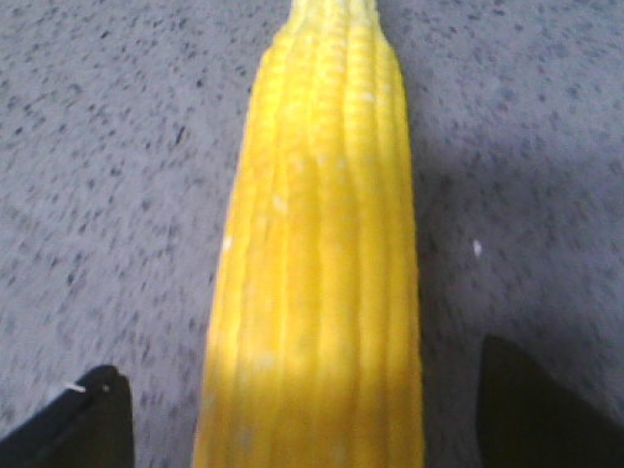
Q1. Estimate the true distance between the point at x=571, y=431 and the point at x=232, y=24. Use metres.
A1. I get 0.155 m.

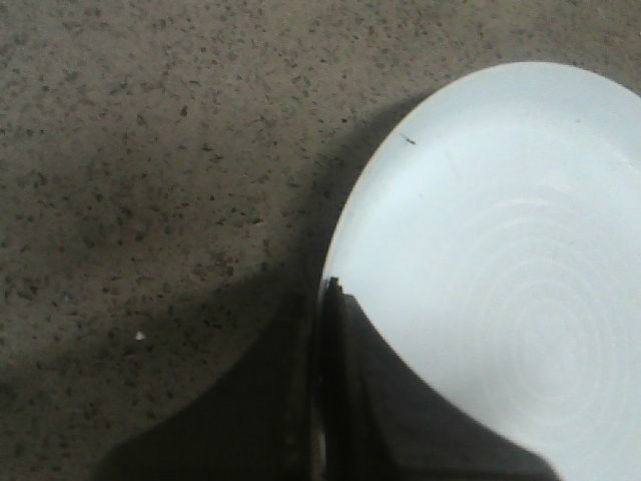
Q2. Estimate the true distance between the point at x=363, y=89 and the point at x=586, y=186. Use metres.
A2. I get 0.097 m.

